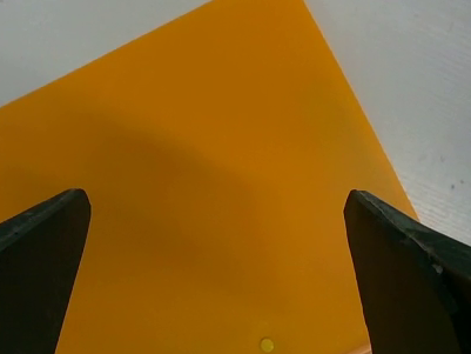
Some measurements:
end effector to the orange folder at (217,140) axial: 10.4 cm
